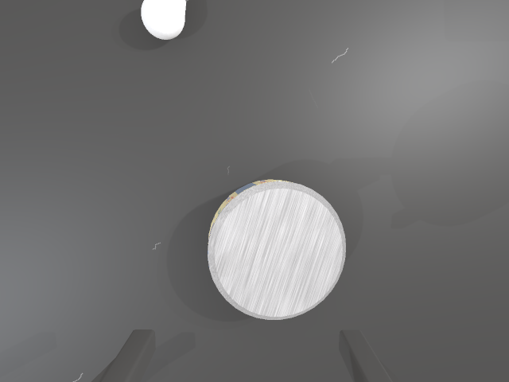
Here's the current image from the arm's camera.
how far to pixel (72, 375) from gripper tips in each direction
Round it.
12 cm to the left, 7 cm down, 6 cm forward.

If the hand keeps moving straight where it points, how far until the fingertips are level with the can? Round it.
5 cm.

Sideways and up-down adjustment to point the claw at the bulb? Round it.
5 cm to the left, 16 cm up.

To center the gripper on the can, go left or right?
Right.

